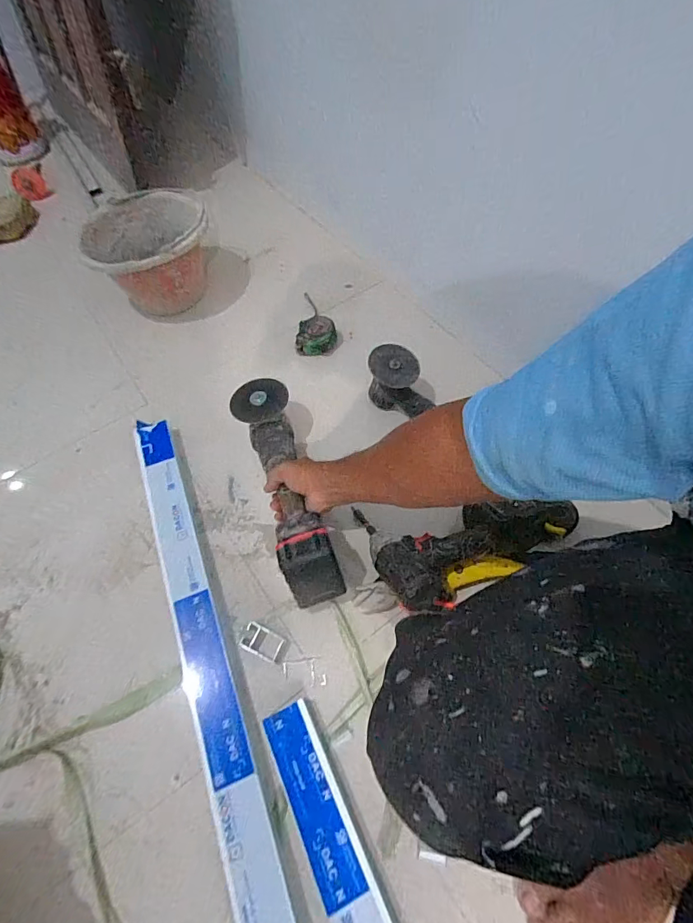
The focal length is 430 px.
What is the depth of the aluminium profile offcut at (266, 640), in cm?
62.2
